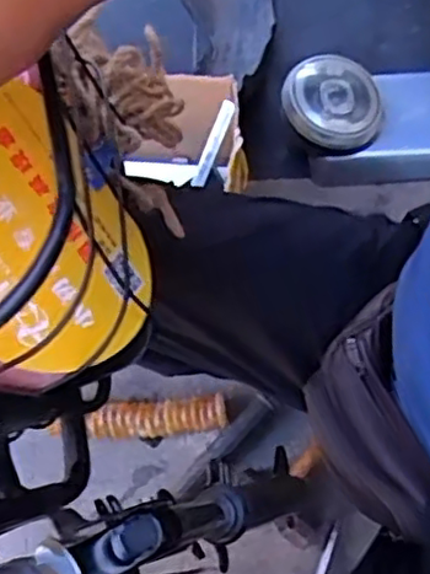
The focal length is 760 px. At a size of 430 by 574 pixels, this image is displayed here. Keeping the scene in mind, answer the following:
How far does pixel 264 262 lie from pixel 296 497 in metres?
0.22

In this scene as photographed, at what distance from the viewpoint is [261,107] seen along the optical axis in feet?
3.71

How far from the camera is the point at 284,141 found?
3.889 ft

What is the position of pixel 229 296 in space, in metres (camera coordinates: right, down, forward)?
(0.013, 0.009, 0.619)

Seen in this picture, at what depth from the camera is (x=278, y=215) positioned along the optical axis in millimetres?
676

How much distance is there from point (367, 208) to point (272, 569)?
0.54 metres

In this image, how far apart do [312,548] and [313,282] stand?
0.45 meters

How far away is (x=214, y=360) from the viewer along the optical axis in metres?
0.68

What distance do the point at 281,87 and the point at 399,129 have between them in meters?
0.18

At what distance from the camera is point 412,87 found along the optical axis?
115.3 cm

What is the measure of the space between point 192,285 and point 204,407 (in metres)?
0.40

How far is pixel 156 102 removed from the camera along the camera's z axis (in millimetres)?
587

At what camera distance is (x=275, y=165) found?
119.8cm

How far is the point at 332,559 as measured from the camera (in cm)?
91.4

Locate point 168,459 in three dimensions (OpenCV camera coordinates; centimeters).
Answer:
(-6.0, 23.0, 100.3)

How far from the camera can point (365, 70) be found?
3.634 feet

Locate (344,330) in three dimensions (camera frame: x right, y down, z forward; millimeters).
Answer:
(108, 36, 615)

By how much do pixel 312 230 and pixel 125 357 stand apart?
28.0 centimetres
